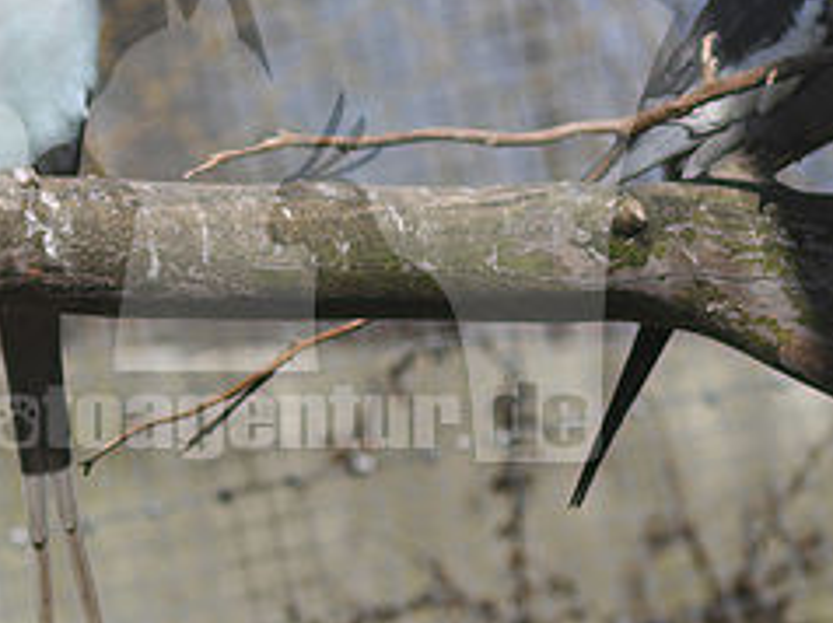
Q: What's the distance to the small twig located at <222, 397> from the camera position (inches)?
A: Somewhere near 39.9 inches.
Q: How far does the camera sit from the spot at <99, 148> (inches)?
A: It's roughly 41.2 inches from the lens.
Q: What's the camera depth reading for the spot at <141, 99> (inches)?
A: About 41.2 inches from the camera.
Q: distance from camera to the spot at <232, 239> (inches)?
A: About 36.6 inches.
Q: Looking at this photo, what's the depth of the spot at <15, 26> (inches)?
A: 39.1 inches or so.
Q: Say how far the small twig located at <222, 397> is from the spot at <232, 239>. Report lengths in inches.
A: I'd say 4.1 inches.
